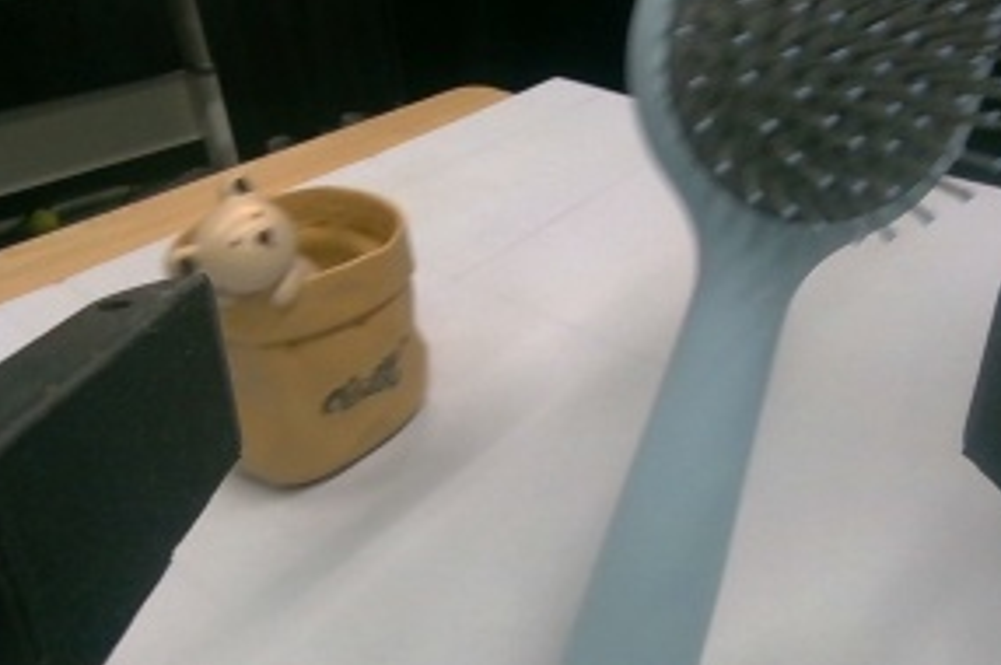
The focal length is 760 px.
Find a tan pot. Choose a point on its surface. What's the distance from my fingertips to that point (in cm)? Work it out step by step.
Where the fingertips would meet: at (598, 321), depth ≈ 10.8 cm
Tan pot: at (323, 351), depth ≈ 24.0 cm
Ahead = object depth − fingertip depth = 24.0 − 10.8 = 13.2 cm
Right of the fingertips ≈ -8.1 cm
Down from the fingertips ≈ 0.4 cm
Total distance = √(ahead² + right² + down²) = √(13.2² + (-8.1)² + 0.4²) = 15.5 cm
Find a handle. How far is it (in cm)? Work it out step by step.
Location: (631, 659)
Edges: (631, 469), (737, 504)
Size in pixels = √((737 − 631)² + (504 − 469)²) = 112 px
Physical size ≈ 2.3 cm
Distance = focal length × physical size / size in pixels = 760 × 2.3 / 112 = 15.6 cm
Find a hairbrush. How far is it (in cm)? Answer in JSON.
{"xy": [824, 40], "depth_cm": 13.7}
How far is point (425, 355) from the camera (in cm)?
28.9
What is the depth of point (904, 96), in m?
0.141
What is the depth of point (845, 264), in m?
0.402
